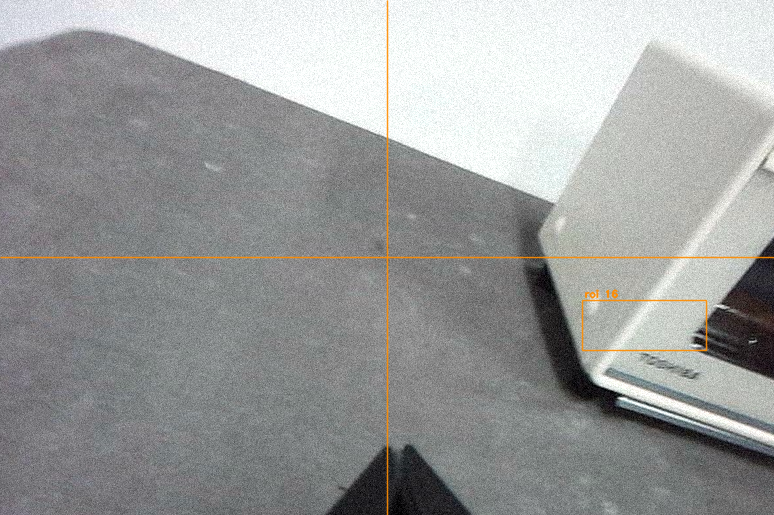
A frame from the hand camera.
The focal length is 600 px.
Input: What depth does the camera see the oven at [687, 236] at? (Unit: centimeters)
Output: 32.1
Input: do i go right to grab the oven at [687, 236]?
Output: yes
